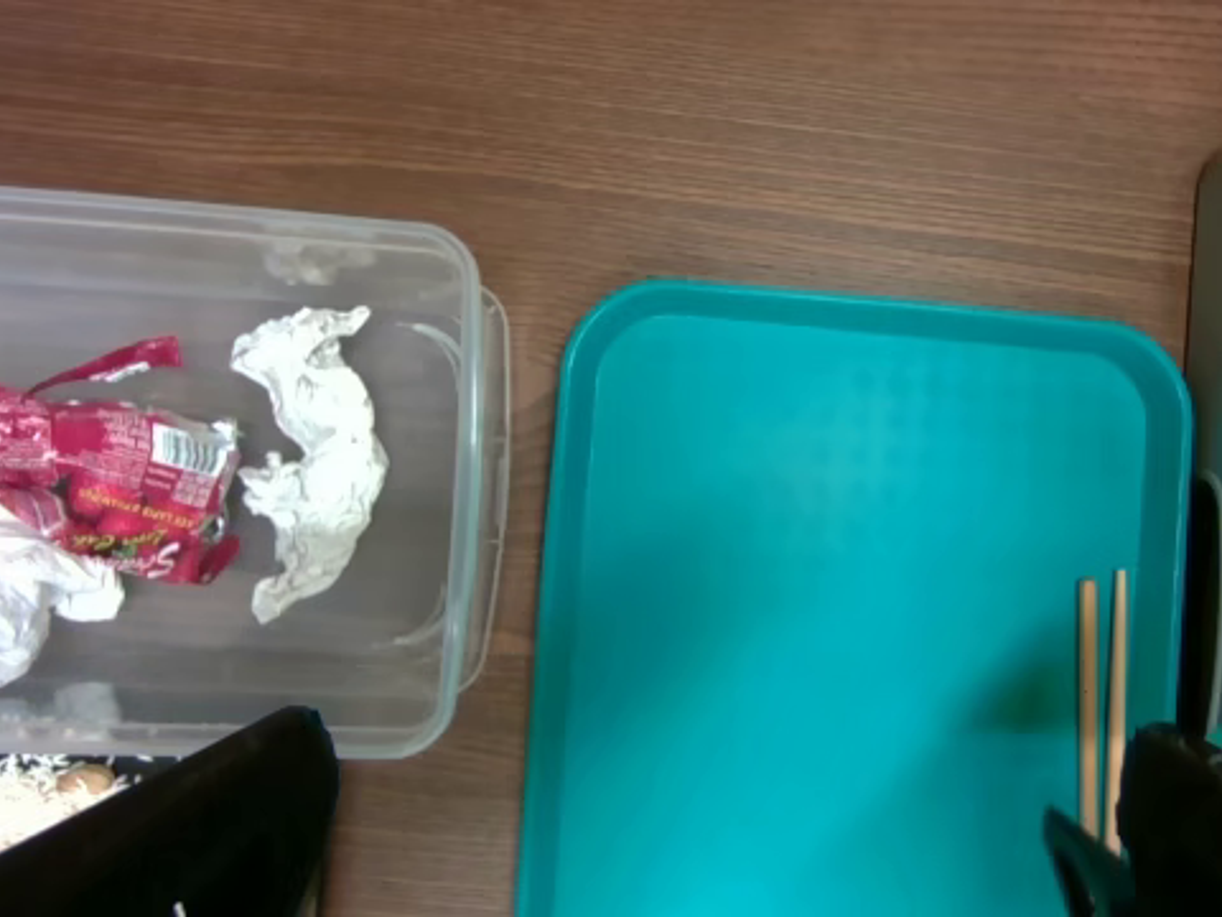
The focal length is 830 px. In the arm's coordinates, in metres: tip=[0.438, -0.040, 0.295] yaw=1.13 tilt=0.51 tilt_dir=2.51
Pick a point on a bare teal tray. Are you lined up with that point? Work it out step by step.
Bare teal tray: at (856, 469)
Going straight down, the gripper lands at: (663, 560)
Error right in the image ≈ 0.092 m
Error up in the image ≈ 0.044 m
Image right, in the arm's axes = (cos(yaw), sin(yaw)) = (cos(1.13), sin(1.13)) = (0.427, 0.904)
Image up, in the arm's axes = (-sin(yaw), cos(yaw)) = (-0.904, 0.427)
Move = error right × image right + error up × image up = 0.092 × (0.427, 0.904) + 0.044 × (-0.904, 0.427) = (0.000, 0.102) m
Goal = tip + move = (0.438, -0.040) + (0.000, 0.102) = (0.438, 0.062) m
Length of the move = √(0.000² + 0.102²) = 0.102 m
Lined up (within 0.02 m)? 0.102 ≥ 0.02, so no
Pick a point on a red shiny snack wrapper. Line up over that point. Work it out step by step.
Red shiny snack wrapper: at (108, 472)
Going straight down, the gripper lands at: (663, 560)
Error right in the image ≈ -0.237 m
Error up in the image ≈ 0.038 m
Image right, in the arm's axes = (cos(yaw), sin(yaw)) = (cos(1.13), sin(1.13)) = (0.427, 0.904)
Image up, in the arm's axes = (-sin(yaw), cos(yaw)) = (-0.904, 0.427)
Move = error right × image right + error up × image up = -0.237 × (0.427, 0.904) + 0.038 × (-0.904, 0.427) = (-0.136, -0.198) m
Goal = tip + move = (0.438, -0.040) + (-0.136, -0.198) = (0.302, -0.238) m
Length of the move = √((-0.136)² + (-0.198)²) = 0.240 m
Lined up already (within 0.02 m)? 0.240 ≥ 0.02, so no
